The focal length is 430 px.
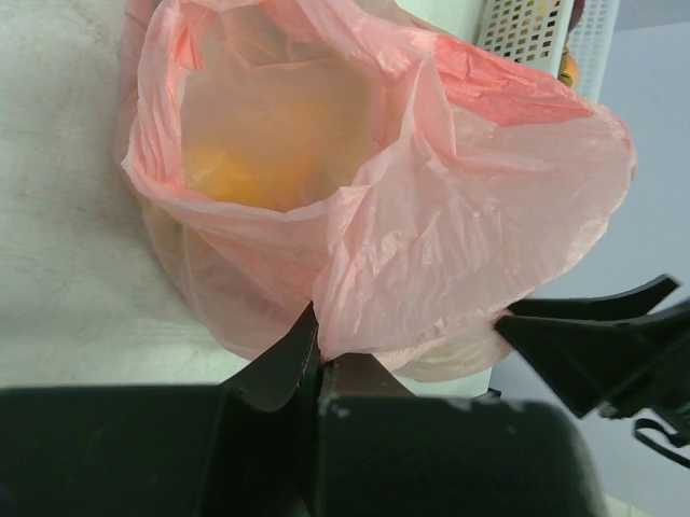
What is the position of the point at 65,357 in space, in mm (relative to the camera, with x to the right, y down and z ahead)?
(-127, 43, 191)

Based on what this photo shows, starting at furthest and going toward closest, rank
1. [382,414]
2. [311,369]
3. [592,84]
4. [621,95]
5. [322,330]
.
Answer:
[621,95] → [592,84] → [322,330] → [311,369] → [382,414]

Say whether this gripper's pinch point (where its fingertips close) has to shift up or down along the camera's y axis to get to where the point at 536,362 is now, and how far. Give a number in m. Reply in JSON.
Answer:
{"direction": "down", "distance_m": 0.052}

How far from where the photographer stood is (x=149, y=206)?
7.99 inches

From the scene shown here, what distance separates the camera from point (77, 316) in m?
0.192

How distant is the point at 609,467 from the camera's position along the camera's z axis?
73.3 centimetres

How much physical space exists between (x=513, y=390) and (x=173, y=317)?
2.506ft

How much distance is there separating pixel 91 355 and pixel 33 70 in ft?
0.410

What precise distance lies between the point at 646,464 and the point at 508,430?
901mm

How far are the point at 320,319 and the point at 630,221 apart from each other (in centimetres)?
83.9

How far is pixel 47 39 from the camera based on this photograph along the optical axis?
6.51 inches

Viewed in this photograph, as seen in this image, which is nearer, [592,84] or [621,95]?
[592,84]

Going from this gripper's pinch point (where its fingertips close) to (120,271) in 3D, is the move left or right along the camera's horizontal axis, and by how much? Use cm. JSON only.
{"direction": "left", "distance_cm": 10.3}

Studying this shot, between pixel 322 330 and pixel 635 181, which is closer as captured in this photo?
pixel 322 330

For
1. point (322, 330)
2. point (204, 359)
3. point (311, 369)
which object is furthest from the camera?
point (204, 359)

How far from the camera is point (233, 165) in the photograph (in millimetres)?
208

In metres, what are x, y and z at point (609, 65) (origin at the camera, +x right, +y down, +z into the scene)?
(0.514, -0.382, 0.806)

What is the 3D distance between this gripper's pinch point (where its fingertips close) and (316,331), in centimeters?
3.7

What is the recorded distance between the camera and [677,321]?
249 mm

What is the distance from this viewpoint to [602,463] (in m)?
0.740

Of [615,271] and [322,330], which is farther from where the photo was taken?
[615,271]

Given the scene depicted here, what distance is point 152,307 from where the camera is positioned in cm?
22.2

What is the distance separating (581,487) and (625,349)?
0.286m

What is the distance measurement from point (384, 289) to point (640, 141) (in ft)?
2.847

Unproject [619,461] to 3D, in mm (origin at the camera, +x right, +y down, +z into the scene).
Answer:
(480, 344, 726)

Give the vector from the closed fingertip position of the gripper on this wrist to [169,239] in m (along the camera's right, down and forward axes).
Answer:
(-0.081, -0.029, 0.061)

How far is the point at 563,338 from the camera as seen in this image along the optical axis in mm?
281
